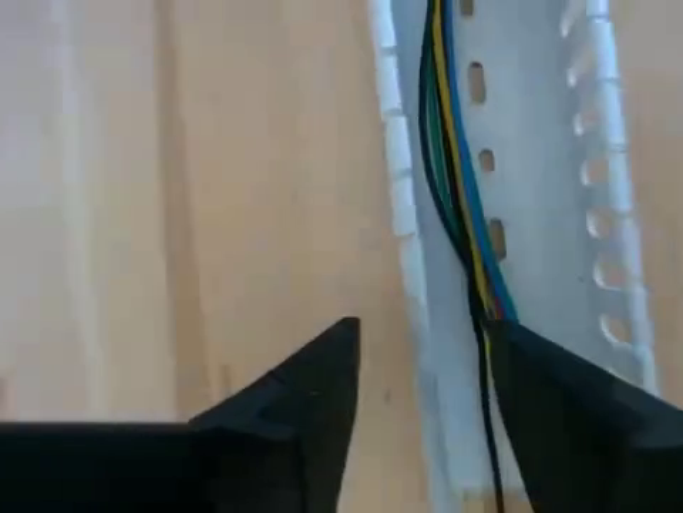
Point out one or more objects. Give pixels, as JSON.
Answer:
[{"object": "cables", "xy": [456, 170]}]

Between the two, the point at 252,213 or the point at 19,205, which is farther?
the point at 19,205

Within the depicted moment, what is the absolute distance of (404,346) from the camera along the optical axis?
5.91 inches

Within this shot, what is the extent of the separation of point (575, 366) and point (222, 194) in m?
0.13

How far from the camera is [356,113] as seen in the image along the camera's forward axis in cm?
15.5

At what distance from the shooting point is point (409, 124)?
0.493ft

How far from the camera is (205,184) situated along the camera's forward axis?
16.9 centimetres

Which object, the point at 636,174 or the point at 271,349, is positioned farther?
the point at 271,349

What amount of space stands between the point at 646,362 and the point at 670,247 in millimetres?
35

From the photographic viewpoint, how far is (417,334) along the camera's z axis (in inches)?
5.86

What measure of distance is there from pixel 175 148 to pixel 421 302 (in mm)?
104

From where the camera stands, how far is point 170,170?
173mm

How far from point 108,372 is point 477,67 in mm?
170

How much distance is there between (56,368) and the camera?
18.6 cm

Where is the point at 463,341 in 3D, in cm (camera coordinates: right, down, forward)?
(3.9, 2.7, 14.4)

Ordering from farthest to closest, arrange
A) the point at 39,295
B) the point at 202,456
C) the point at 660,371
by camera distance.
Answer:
the point at 39,295, the point at 660,371, the point at 202,456

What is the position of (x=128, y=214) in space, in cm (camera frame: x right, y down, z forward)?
(-7.8, -1.5, 17.8)

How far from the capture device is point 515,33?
14.1 centimetres
